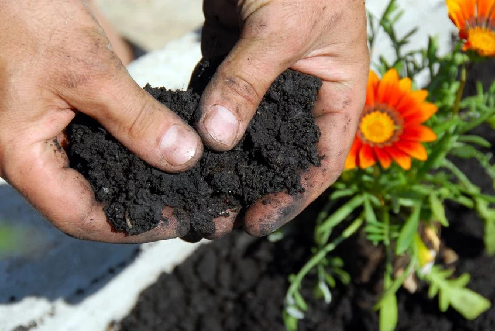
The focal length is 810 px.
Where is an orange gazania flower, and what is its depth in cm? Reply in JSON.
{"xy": [392, 124], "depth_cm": 54.1}
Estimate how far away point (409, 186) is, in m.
0.568
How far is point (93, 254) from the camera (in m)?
0.617
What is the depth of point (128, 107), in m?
0.439
